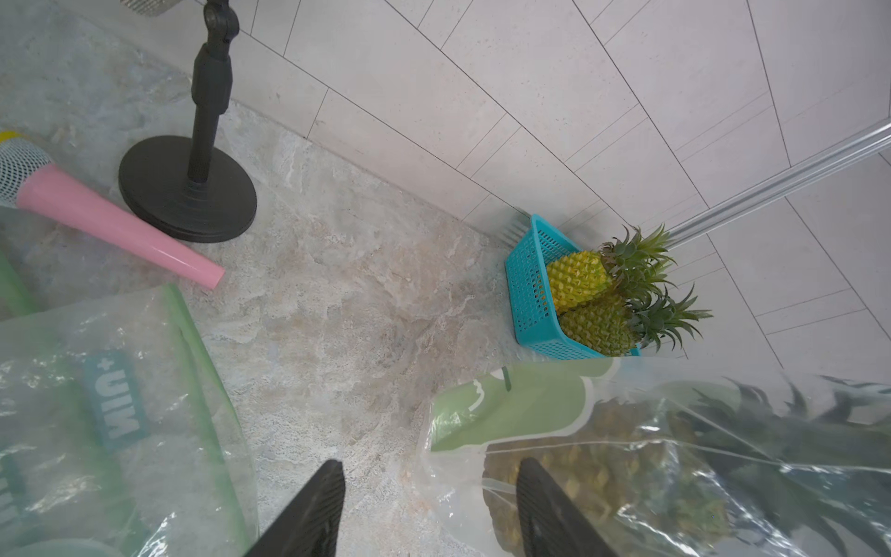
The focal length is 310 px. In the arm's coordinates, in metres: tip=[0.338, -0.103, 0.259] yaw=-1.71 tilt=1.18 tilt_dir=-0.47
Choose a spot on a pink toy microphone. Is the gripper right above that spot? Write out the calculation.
Pink toy microphone: pixel (111, 218)
Going straight down, the gripper lands at: (245, 499)
Offset right in the picture: about -0.160 m
Offset up in the picture: about 0.175 m
Picture right, in the arm's axes = (cos(yaw), sin(yaw)) = (cos(-1.71), sin(-1.71)) = (-0.139, -0.990)
Picture up, in the arm's axes = (-sin(yaw), cos(yaw)) = (0.990, -0.139)
Move = offset right * picture right + offset up * picture up = -0.160 * (-0.139, -0.990) + 0.175 * (0.990, -0.139) = (0.195, 0.134) m
New position = tip + move = (0.338, -0.103) + (0.195, 0.134) = (0.533, 0.031) m
Distance to move = sqrt(0.195^2 + 0.134^2) = 0.237 m
Lined up (within 0.02 m)? 0.237 >= 0.02, so no
